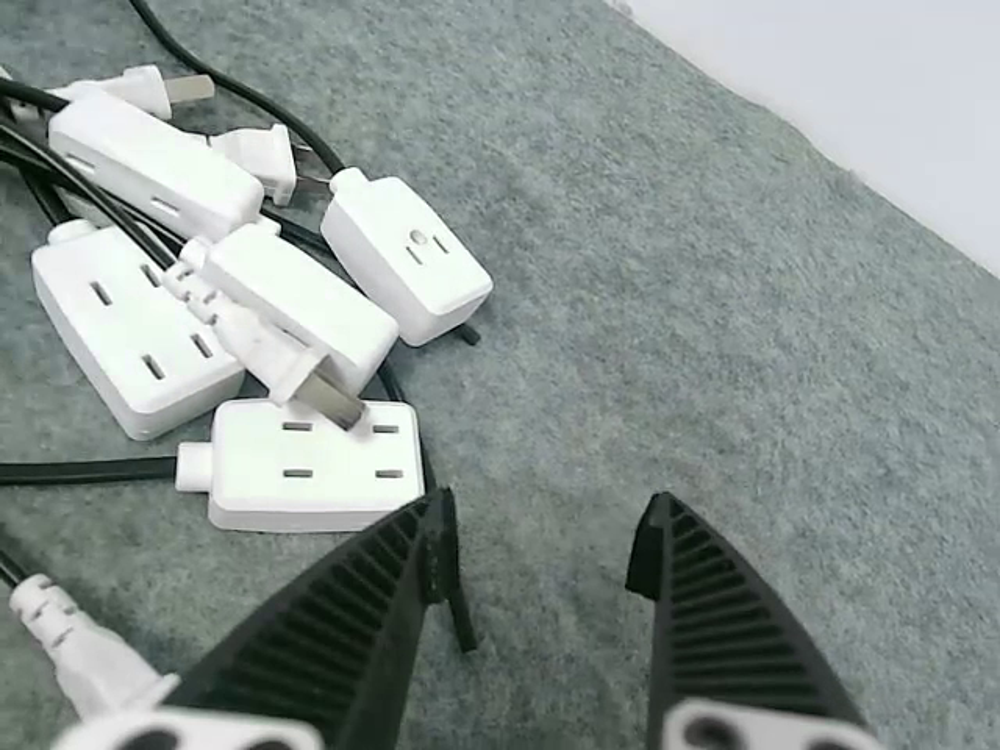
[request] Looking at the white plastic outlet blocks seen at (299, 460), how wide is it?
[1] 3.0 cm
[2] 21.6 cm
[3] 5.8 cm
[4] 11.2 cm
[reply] 1
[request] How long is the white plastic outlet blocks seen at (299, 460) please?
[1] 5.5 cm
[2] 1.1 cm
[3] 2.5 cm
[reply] 1
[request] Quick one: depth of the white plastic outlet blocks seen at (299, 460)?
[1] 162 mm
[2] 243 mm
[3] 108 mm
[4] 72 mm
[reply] 1
